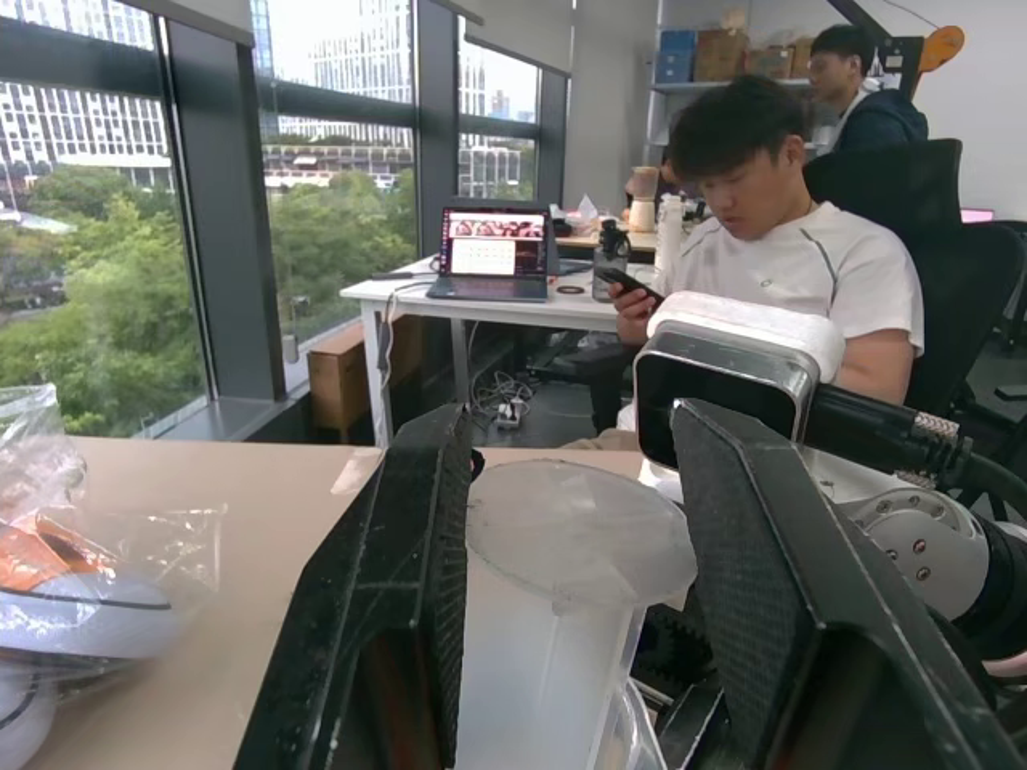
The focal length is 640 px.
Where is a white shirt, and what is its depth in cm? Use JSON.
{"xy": [832, 265], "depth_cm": 98.6}
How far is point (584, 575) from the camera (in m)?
0.106
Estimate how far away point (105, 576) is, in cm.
33.0
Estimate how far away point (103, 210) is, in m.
1.237
